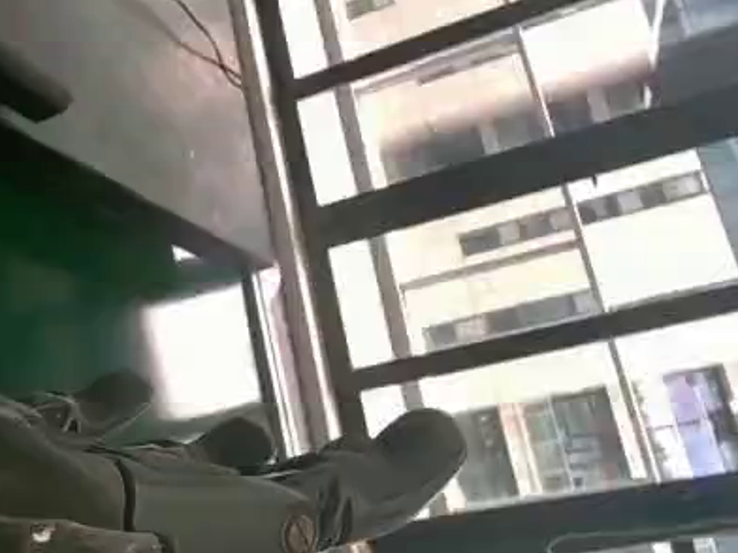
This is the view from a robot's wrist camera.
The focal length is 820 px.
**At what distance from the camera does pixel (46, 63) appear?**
Around 0.44 meters.

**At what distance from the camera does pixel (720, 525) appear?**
Around 2.63 meters.

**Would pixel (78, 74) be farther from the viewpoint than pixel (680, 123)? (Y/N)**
N.

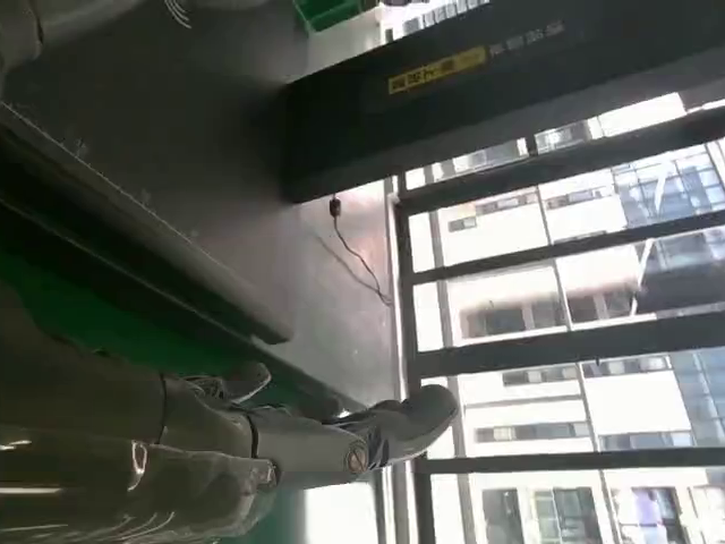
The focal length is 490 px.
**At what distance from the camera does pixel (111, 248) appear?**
Around 0.30 meters.

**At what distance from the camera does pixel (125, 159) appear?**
Around 0.29 meters.

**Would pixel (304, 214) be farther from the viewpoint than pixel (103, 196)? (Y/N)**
Y.

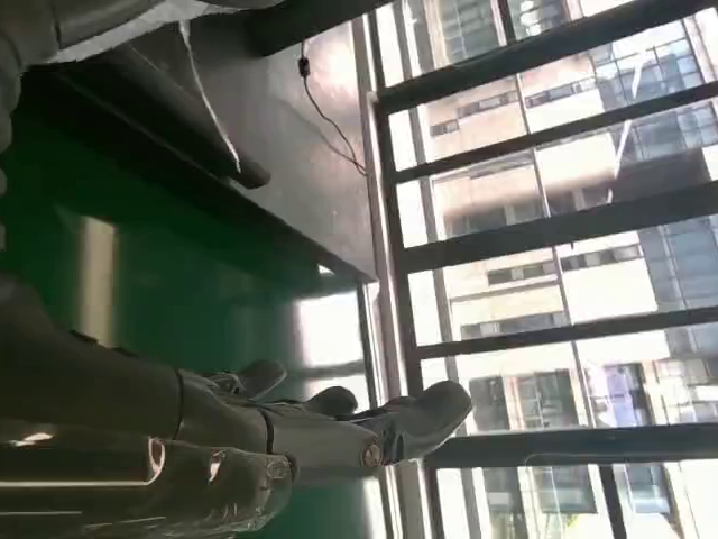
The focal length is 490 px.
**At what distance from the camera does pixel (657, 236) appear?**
Around 2.67 meters.

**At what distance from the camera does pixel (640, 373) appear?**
Around 2.56 meters.

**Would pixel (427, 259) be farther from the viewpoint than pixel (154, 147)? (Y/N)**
Y.

